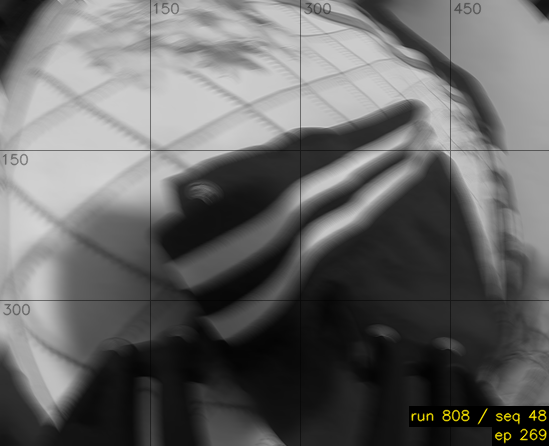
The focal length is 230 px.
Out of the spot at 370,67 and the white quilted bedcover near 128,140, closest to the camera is the white quilted bedcover near 128,140.
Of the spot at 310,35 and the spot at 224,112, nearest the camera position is the spot at 224,112.
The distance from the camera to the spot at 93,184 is ten centimetres.
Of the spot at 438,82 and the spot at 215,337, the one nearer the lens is the spot at 215,337.
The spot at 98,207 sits ten centimetres from the camera.
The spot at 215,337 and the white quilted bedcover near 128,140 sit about eleven centimetres from each other.
